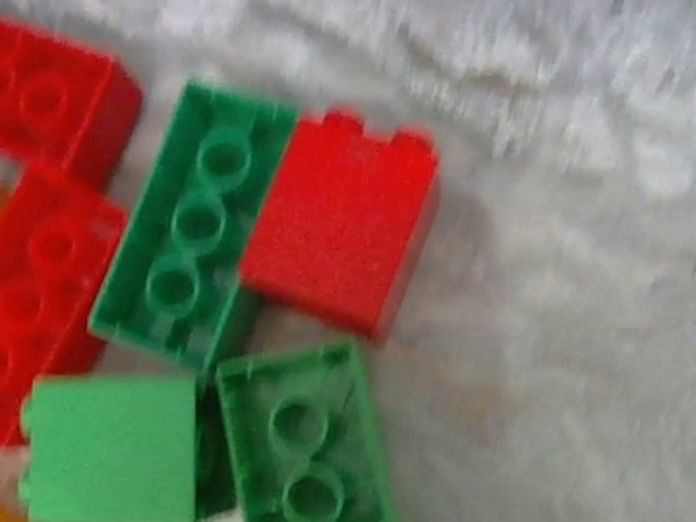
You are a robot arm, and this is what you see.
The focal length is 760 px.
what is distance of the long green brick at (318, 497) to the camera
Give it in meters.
0.162 m

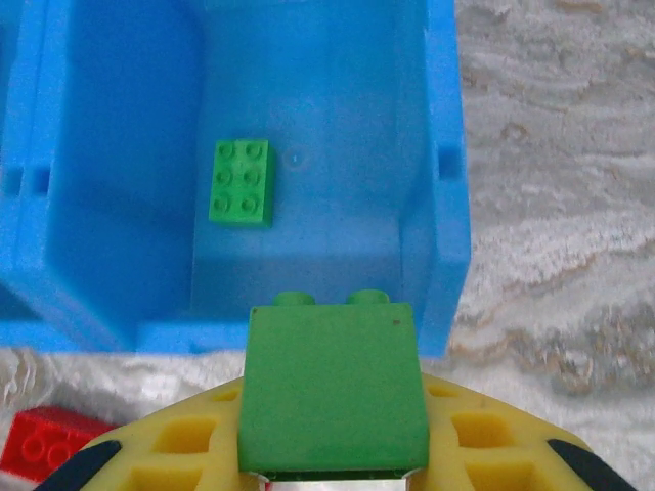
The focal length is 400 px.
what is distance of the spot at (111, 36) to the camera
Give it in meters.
0.172 m

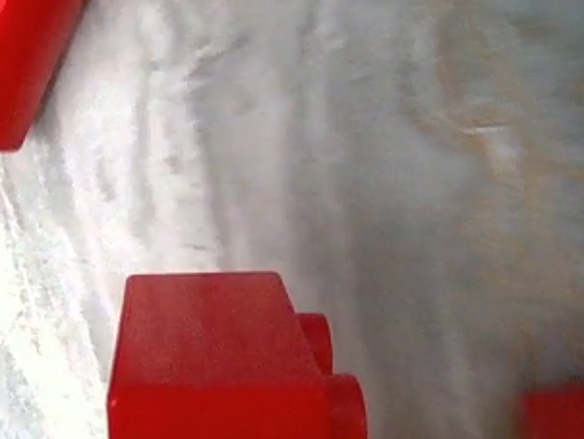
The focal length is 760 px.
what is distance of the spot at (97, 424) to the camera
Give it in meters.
0.135 m

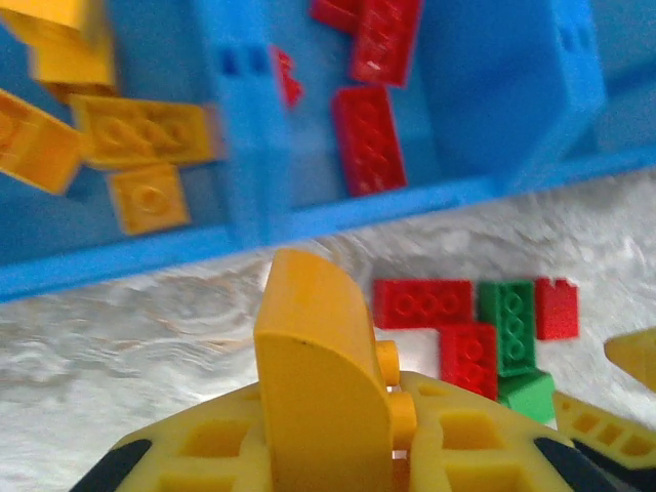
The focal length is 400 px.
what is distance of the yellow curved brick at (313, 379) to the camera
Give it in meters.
0.053 m

